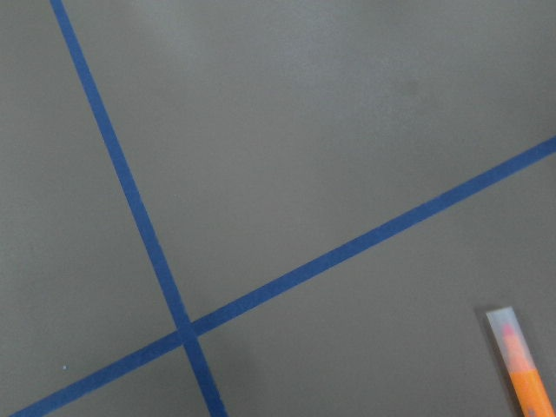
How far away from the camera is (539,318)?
9.89 inches

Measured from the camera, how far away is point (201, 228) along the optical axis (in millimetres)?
287

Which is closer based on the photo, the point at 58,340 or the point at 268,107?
the point at 58,340

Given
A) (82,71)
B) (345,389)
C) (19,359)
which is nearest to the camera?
(345,389)

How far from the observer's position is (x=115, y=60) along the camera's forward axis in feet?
1.104

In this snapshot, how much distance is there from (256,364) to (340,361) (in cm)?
5.3

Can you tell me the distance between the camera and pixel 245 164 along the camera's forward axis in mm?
299

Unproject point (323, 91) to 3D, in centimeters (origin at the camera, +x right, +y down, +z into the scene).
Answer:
(3.5, -9.2, 31.2)

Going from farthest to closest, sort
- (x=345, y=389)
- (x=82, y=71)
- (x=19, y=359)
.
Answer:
(x=82, y=71)
(x=19, y=359)
(x=345, y=389)

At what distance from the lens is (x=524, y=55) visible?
30.8 cm

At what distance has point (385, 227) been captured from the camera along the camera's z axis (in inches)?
10.89

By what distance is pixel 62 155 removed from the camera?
31.3 centimetres

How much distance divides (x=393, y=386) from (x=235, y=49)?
10.84 inches

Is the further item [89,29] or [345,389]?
[89,29]

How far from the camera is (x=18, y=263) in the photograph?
0.290 meters

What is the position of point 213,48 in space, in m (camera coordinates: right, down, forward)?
(-0.053, -0.134, 0.332)

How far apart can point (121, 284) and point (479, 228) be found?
247 mm

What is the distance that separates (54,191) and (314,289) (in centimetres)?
20.8

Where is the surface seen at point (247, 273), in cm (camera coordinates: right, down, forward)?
(-2.1, 4.3, 27.5)

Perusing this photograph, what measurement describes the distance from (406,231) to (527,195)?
87 millimetres

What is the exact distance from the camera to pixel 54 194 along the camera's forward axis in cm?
30.4

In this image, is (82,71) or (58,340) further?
(82,71)

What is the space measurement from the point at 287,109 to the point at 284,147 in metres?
0.032
